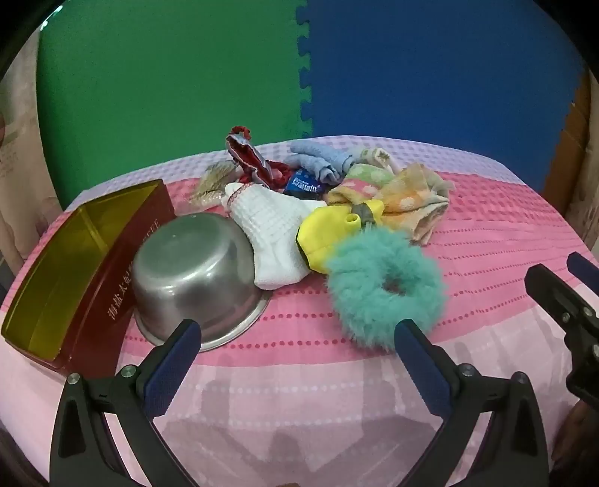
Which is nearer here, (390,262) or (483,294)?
(390,262)

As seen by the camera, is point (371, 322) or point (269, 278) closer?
point (371, 322)

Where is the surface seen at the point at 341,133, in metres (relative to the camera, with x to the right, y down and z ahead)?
(0.092, -0.260, 0.443)

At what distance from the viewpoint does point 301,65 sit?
340 millimetres

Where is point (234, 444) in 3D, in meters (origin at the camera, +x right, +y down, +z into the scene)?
(-0.035, 0.105, 0.093)

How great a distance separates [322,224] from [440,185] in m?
0.128

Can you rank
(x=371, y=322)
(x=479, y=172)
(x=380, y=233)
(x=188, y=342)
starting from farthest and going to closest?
1. (x=479, y=172)
2. (x=380, y=233)
3. (x=371, y=322)
4. (x=188, y=342)

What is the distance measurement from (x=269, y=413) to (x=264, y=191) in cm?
15.0

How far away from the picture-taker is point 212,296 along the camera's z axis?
0.134 m

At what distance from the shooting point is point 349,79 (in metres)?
0.361

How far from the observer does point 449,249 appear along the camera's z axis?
0.201 m

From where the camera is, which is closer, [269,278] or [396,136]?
[269,278]

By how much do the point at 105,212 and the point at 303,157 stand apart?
11.66 inches

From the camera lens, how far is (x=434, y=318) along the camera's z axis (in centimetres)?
12.1

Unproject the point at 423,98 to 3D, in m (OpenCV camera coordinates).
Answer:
(0.278, -0.347, 0.370)

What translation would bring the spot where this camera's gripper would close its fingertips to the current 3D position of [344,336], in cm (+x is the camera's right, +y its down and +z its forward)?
(3.1, 1.9, 1.4)

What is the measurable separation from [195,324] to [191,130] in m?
0.465

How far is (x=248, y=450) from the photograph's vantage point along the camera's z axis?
0.091 meters

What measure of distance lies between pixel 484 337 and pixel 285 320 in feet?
0.512

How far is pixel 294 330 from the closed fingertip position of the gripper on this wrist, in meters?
0.024

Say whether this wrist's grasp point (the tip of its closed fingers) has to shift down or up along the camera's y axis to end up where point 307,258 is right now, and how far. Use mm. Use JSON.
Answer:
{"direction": "up", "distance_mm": 32}

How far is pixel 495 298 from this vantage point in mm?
150

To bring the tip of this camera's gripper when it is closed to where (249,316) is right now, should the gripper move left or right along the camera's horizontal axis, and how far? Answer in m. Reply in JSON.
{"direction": "left", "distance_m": 0.032}

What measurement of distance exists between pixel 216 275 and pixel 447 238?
22.7 centimetres

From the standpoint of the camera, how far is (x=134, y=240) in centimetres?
16.9

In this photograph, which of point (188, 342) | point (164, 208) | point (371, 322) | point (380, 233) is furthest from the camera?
point (164, 208)

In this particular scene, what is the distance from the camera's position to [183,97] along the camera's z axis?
35.4cm
